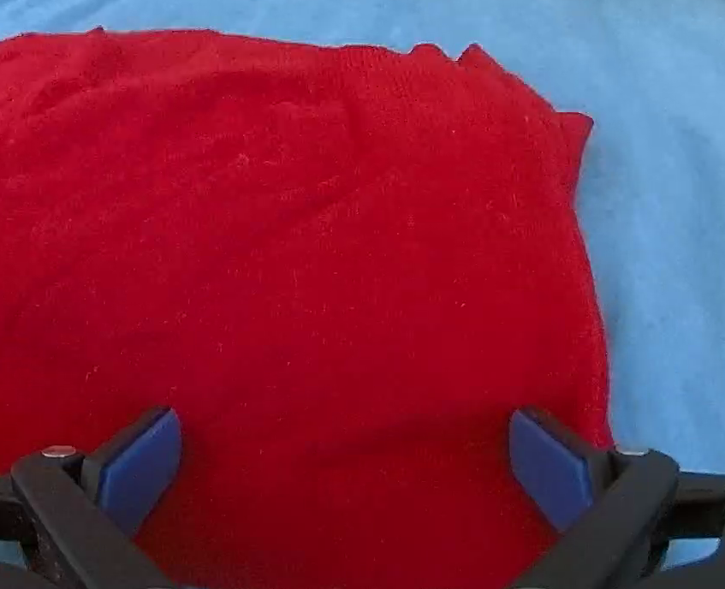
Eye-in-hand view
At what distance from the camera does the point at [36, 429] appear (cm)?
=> 12.5 cm
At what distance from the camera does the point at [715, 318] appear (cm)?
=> 17.8 cm
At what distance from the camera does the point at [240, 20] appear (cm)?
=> 37.4 cm
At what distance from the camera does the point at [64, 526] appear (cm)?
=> 7.0 cm
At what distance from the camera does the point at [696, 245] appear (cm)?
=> 20.5 cm
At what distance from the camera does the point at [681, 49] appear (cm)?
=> 35.9 cm
